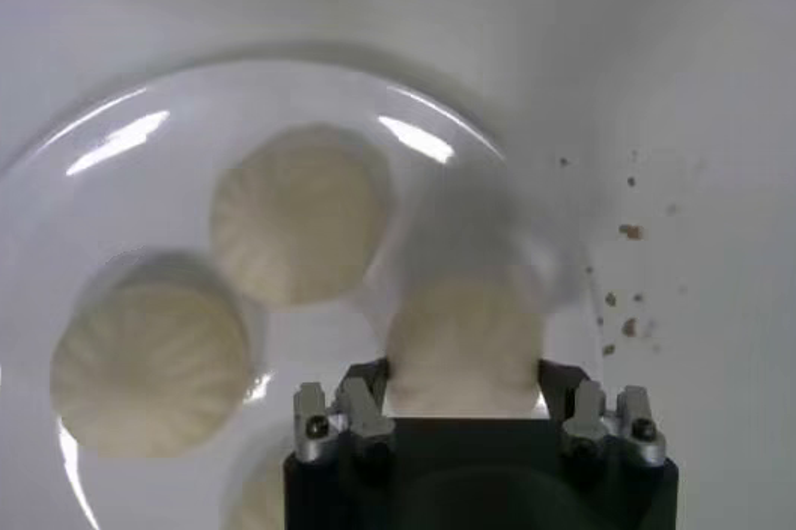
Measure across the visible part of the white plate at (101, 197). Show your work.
True size ≈ 20.1 cm
Opposite edges: (143, 86), (286, 431)
Size in pixels = sqrt((286 - 143)^2 + (431 - 86)^2) = 373 px
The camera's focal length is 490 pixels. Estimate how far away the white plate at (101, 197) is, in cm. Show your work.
Depth = focal length * true size / size in pixels = 490 * 20.1 / 373 = 26.4 cm
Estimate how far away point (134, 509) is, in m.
0.263
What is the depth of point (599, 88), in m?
0.325
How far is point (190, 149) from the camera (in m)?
0.266
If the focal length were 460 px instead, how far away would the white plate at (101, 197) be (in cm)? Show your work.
Depth = focal length * true size / size in pixels = 460 * 20.1 / 373 = 24.8 cm
